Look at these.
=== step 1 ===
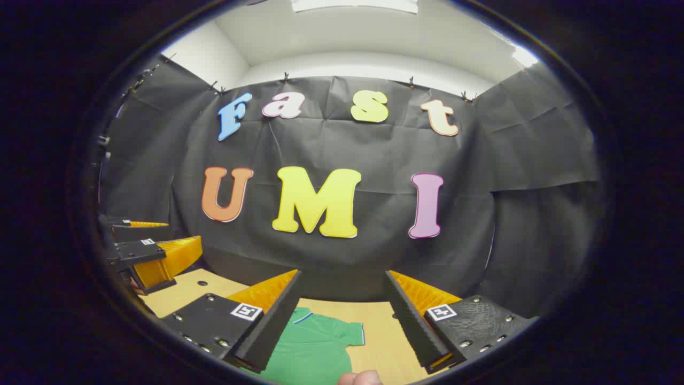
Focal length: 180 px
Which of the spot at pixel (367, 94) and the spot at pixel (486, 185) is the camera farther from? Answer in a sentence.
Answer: Of the spot at pixel (367, 94) and the spot at pixel (486, 185), the one sitting further away is the spot at pixel (367, 94).
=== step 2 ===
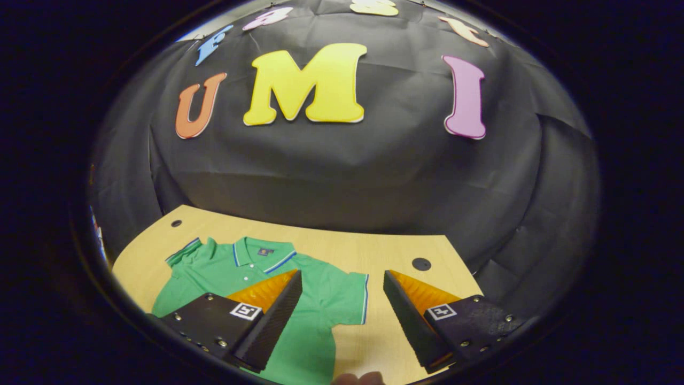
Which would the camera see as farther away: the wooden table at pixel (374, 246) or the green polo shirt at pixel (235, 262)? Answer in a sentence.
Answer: Between the wooden table at pixel (374, 246) and the green polo shirt at pixel (235, 262), the object deeper in the scene is the wooden table.
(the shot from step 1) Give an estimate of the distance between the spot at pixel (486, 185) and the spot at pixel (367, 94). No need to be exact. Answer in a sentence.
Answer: The straight-line distance between the spot at pixel (486, 185) and the spot at pixel (367, 94) is 83 cm.
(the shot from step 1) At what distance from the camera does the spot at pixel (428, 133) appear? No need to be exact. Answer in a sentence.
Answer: Looking through the camera, the spot at pixel (428, 133) is about 71 cm away.
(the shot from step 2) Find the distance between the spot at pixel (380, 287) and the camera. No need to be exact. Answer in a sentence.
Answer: The camera is separated from the spot at pixel (380, 287) by 31 cm.
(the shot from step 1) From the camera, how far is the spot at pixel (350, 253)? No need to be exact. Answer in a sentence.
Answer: Seen from the camera, the spot at pixel (350, 253) lies at a depth of 65 cm.
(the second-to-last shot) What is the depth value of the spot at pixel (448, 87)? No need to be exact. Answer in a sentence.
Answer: Measured from the camera, the spot at pixel (448, 87) is 77 cm away.
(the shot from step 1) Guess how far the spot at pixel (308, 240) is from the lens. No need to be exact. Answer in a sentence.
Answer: Along the camera's viewing axis, the spot at pixel (308, 240) is 66 cm out.
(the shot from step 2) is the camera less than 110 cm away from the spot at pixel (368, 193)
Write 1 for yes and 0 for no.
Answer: 1
